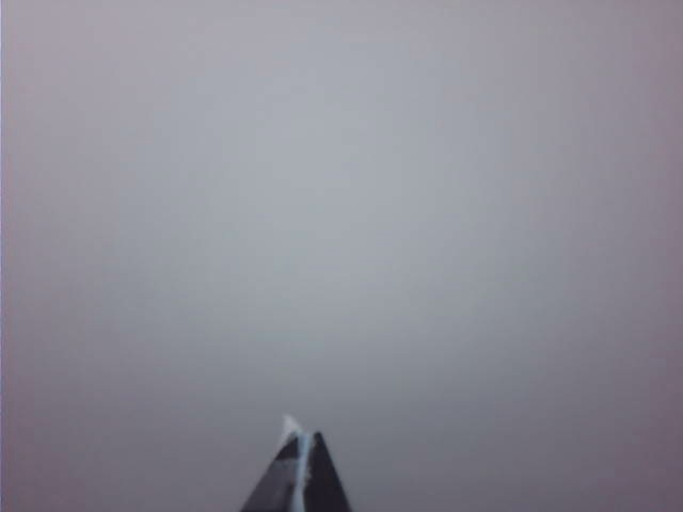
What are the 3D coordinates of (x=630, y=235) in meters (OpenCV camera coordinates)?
(0.312, -0.021, 0.539)

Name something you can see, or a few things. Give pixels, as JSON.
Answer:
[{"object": "pen", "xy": [300, 453]}]

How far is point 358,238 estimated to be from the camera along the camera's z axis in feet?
1.892

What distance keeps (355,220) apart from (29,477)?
0.587m

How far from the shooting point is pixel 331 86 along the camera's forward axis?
54.6 cm

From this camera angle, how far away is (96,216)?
0.603 meters

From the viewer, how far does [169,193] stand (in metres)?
0.589

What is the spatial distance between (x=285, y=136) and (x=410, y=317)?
26.1 cm

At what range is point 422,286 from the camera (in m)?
0.578

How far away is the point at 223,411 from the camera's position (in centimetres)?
63.6

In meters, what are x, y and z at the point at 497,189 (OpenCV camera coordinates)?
(0.167, -0.073, 0.541)

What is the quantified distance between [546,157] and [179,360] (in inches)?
19.92

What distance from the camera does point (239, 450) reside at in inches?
25.32

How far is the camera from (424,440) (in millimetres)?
610

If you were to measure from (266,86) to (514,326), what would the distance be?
15.79 inches
